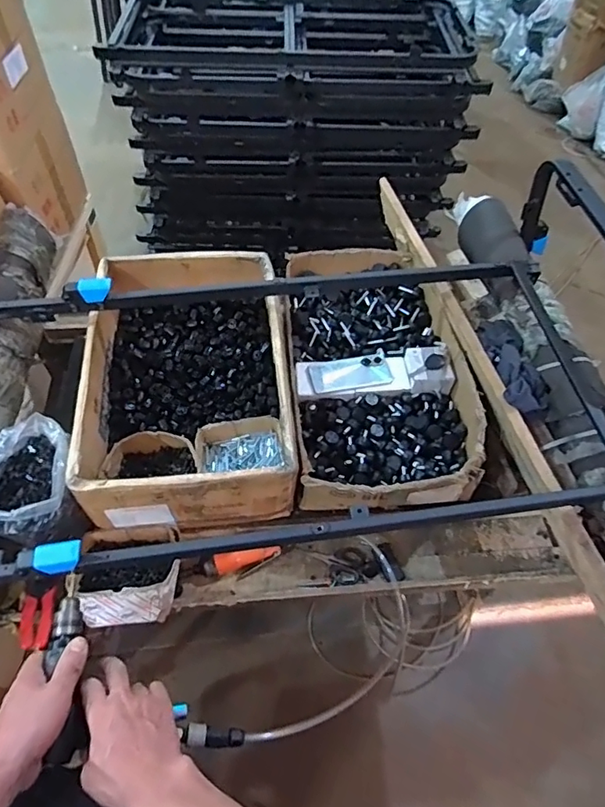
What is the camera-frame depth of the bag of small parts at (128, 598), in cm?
81.6
